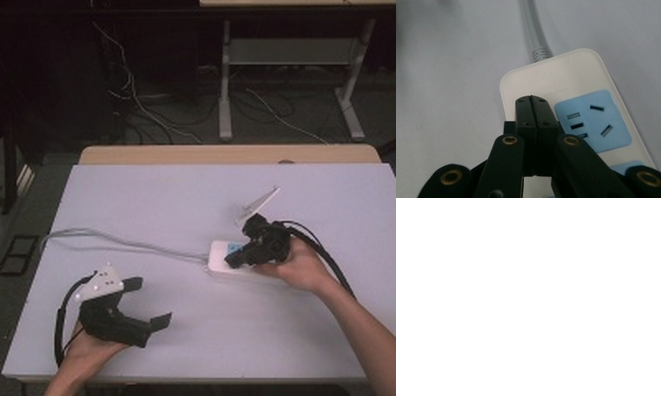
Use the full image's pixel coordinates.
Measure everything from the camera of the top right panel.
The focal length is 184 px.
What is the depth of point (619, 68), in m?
0.14
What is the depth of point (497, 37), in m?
0.18
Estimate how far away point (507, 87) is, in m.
0.13
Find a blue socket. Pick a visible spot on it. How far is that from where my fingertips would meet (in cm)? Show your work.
Where the fingertips would meet: at (525, 107), depth ≈ 11.2 cm
Blue socket: at (593, 120), depth ≈ 10.5 cm
Ahead = object depth - fingertip depth = 10.5 - 11.2 = -0.7 cm
Right of the fingertips ≈ 3.8 cm
Down from the fingertips ≈ 0.7 cm
Total distance = √(ahead² + right² + down²) = √((-0.7)² + 3.8² + 0.7²) = 3.9 cm
